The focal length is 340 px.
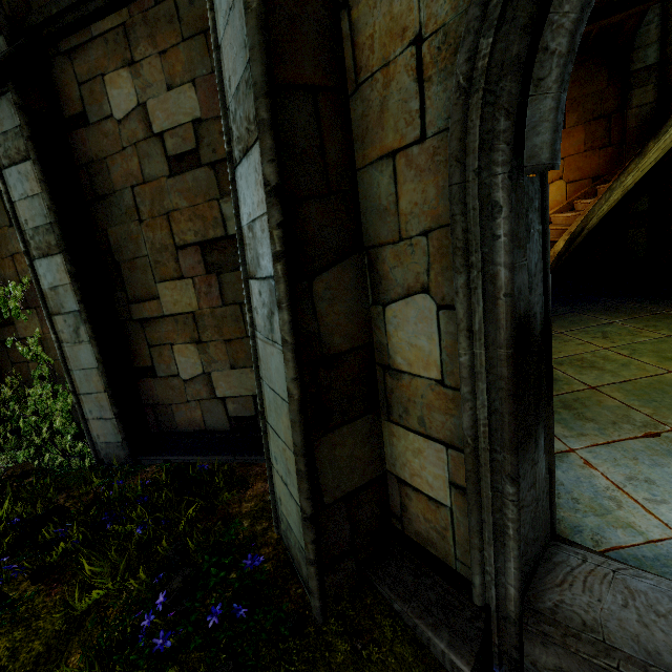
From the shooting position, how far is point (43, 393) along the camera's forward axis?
5438mm

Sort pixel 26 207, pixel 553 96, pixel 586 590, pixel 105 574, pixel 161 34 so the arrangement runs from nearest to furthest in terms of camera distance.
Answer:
pixel 553 96 < pixel 586 590 < pixel 105 574 < pixel 161 34 < pixel 26 207

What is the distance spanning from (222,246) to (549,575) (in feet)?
14.6

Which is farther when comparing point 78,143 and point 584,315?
point 584,315

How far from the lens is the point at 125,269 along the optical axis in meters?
4.75

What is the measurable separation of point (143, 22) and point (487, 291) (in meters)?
5.11

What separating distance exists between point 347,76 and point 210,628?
12.6 feet

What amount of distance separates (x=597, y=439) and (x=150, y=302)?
230 inches

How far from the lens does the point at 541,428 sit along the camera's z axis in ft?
6.88

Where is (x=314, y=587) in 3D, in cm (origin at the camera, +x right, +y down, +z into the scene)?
(-15, 176, 235)

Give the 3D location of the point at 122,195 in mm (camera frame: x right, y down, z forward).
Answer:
(-2867, -1881, 4508)

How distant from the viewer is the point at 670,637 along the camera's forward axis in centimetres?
179

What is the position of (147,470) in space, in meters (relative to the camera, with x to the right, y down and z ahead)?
(-2.62, 1.87, 4.66)

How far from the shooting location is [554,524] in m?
2.38

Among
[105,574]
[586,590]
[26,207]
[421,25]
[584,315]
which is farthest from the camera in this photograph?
[584,315]

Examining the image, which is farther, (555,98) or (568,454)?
(568,454)

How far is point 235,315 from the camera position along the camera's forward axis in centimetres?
442

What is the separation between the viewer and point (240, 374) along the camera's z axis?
4.59 m

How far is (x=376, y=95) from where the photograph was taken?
75.5 inches

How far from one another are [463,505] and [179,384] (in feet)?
13.8

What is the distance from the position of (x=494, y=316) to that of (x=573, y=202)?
8854 millimetres

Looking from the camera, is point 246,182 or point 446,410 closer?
point 446,410

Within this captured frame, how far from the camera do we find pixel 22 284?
5363mm
